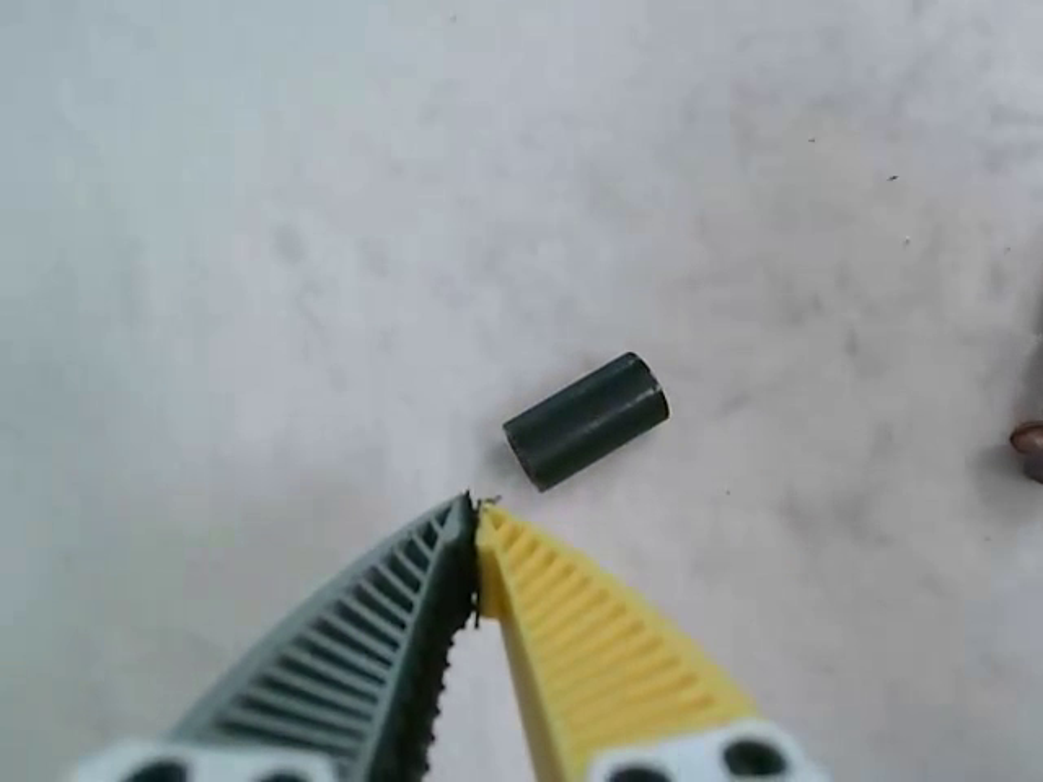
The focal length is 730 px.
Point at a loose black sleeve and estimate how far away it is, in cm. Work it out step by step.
Position in the image: (587, 421)
Endpoints: (518, 461), (655, 379)
Span in the image = √((655 − 518)² + (461 − 379)²) = 160 px
Real span ≈ 3.7 cm
Distance from the camera = focal length × real span / span in the image = 730 × 3.7 / 160 = 16.9 cm
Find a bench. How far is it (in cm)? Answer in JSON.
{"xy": [246, 245], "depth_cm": 20.0}
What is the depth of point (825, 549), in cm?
16.9
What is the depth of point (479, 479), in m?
0.18
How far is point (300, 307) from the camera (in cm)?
19.4
